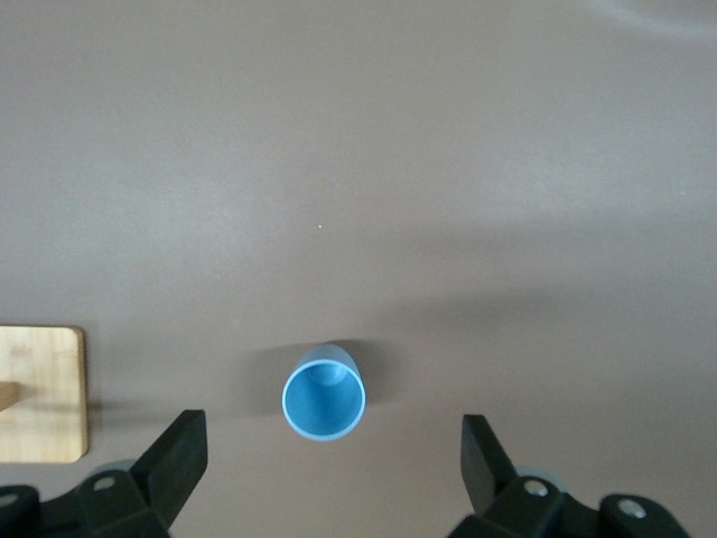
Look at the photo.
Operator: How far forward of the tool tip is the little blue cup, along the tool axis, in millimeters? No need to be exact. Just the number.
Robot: 333
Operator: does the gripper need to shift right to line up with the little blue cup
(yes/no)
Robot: No
